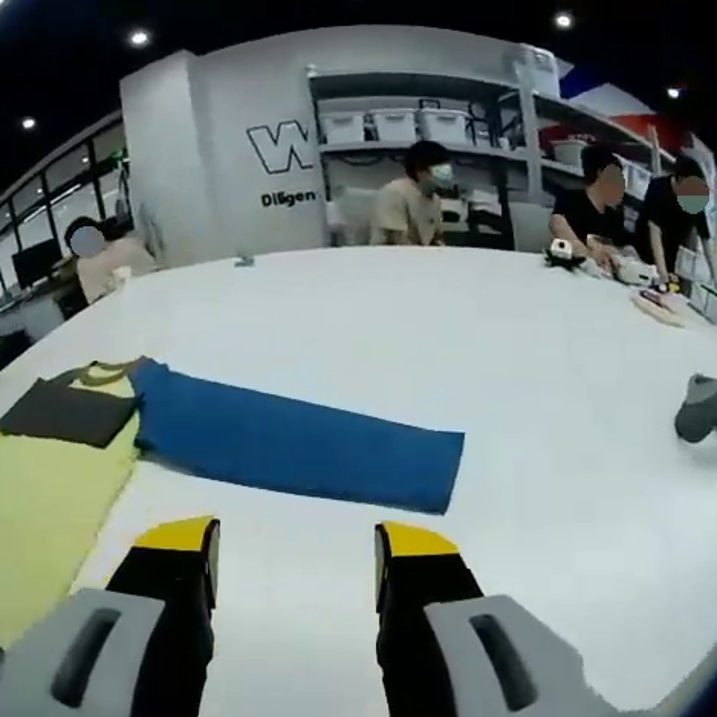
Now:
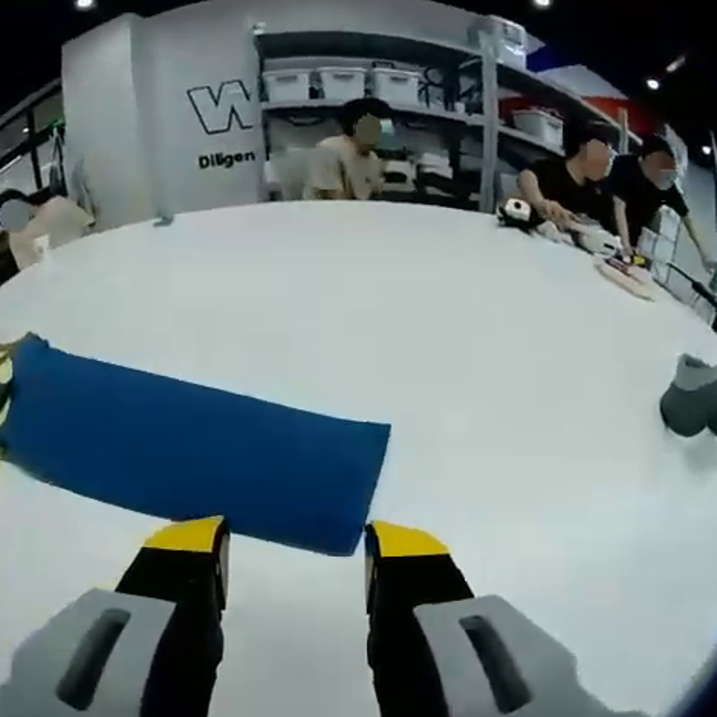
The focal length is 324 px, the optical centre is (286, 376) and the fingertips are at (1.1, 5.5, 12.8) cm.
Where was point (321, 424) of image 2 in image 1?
[407, 432]
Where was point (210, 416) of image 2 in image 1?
[322, 425]
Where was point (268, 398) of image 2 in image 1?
[361, 411]
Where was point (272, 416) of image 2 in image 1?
[368, 426]
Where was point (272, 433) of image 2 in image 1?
[373, 438]
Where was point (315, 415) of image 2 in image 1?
[402, 425]
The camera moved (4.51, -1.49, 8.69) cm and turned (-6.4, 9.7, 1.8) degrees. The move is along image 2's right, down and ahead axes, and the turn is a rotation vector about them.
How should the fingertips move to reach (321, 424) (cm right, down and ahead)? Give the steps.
Same point in image 1: (407, 432)
Lens distortion: too large to triangulate
Estimated depth ≈ 21.1 cm
Right of the camera = (x - centre x) * depth / focal length = (321 - 286) * 21.1 / 324 = 2.3 cm
Down from the camera = (y - centre y) * depth / focal length = (424 - 376) * 21.1 / 324 = 3.1 cm
Offset = (right, down, depth) - fingertips = (2.3, 3.1, 21.1) - (1.1, 5.5, 12.8) = (1.2, -2.4, 8.3) cm
Between the fingers? no
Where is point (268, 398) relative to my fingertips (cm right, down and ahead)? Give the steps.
Same point in image 1: (361, 411)
Lens distortion: too large to triangulate
Estimated depth ≈ 23.5 cm
Right of the camera = (x - centre x) * depth / focal length = (268 - 286) * 23.5 / 324 = -1.3 cm
Down from the camera = (y - centre y) * depth / focal length = (398 - 376) * 23.5 / 324 = 1.6 cm
Offset = (right, down, depth) - fingertips = (-1.3, 1.6, 23.5) - (1.1, 5.5, 12.8) = (-2.4, -3.9, 10.7) cm
Between the fingers? no
